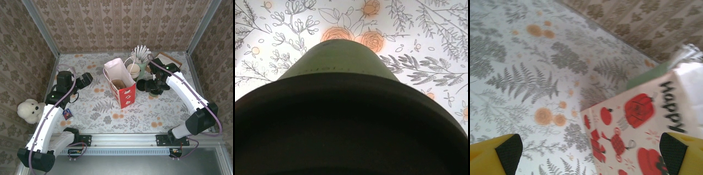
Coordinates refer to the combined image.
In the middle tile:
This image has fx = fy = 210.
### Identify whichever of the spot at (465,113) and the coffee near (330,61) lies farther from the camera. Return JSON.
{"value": "spot at (465,113)"}

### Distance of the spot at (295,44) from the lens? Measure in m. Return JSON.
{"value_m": 0.246}

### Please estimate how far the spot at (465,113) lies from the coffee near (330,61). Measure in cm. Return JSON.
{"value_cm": 27.2}

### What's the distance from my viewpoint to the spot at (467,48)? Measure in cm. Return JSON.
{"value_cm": 27.1}

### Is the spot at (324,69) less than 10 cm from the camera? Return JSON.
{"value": true}

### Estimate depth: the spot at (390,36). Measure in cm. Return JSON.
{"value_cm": 25.6}

